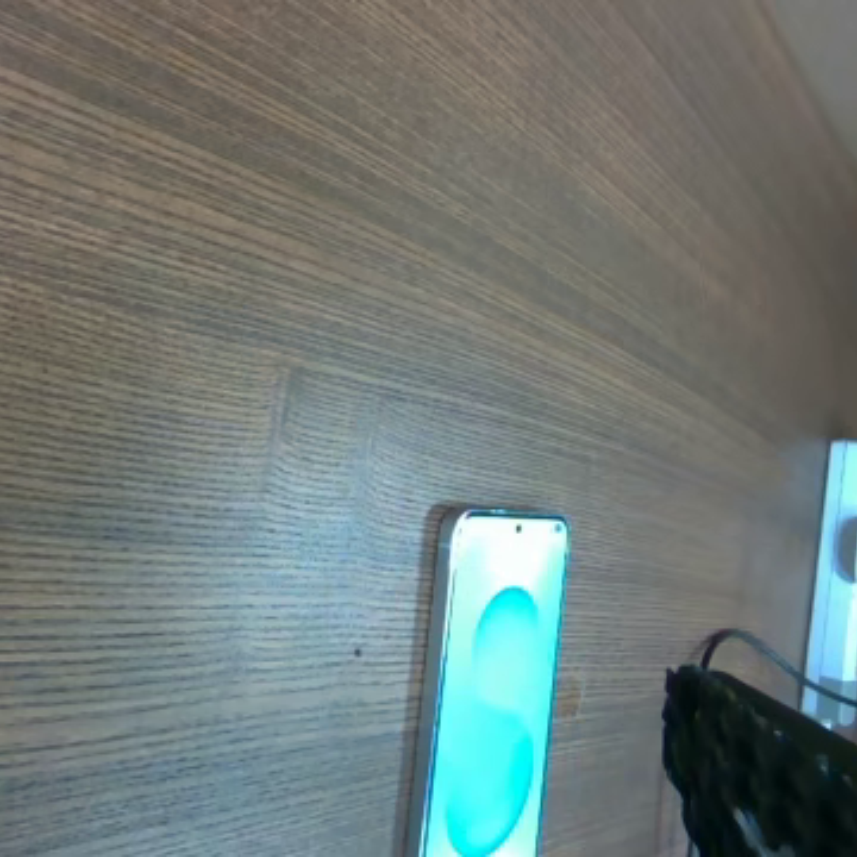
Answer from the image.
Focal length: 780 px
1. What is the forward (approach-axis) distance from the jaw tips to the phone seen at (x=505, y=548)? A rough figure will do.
6 in
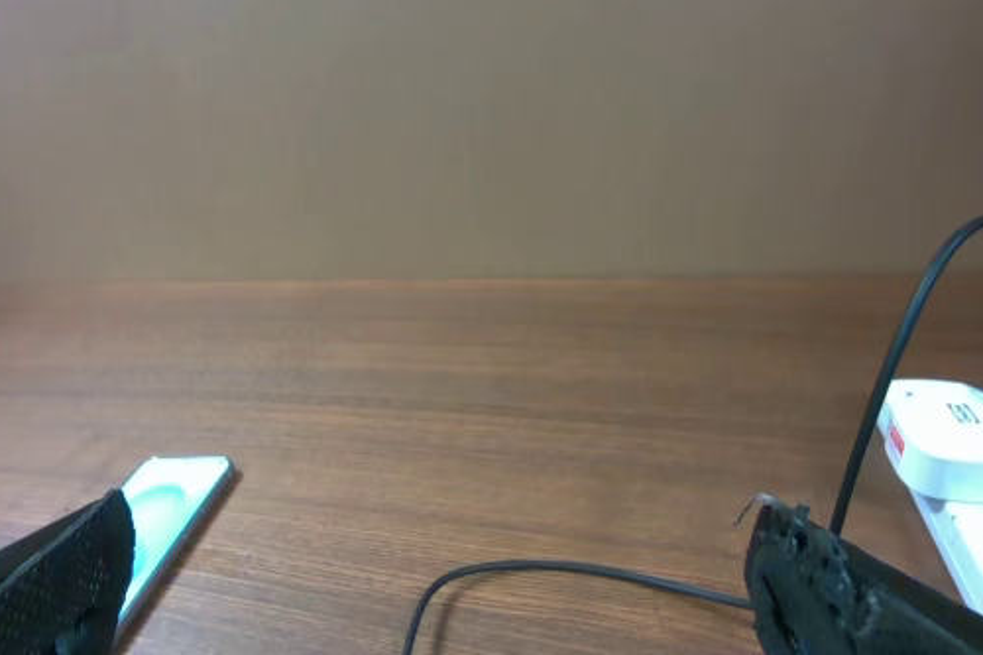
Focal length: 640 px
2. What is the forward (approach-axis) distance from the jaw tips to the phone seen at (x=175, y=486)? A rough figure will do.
9 in
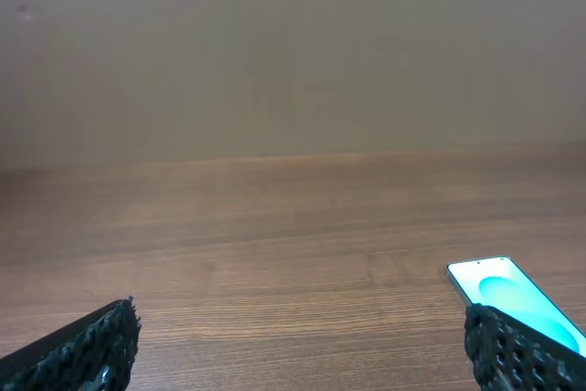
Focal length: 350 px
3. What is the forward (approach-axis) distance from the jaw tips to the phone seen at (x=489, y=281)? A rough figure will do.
7 in
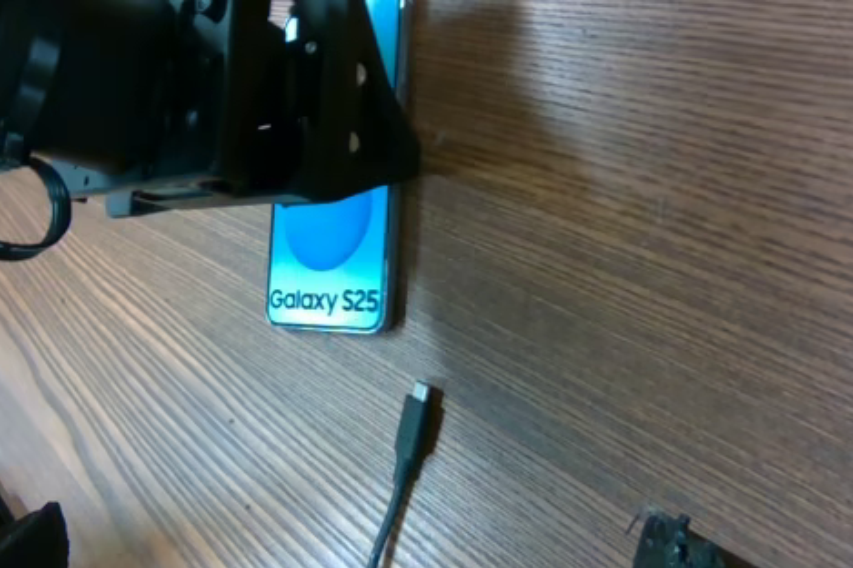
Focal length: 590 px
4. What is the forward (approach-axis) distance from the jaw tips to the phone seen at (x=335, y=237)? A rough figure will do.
7 in
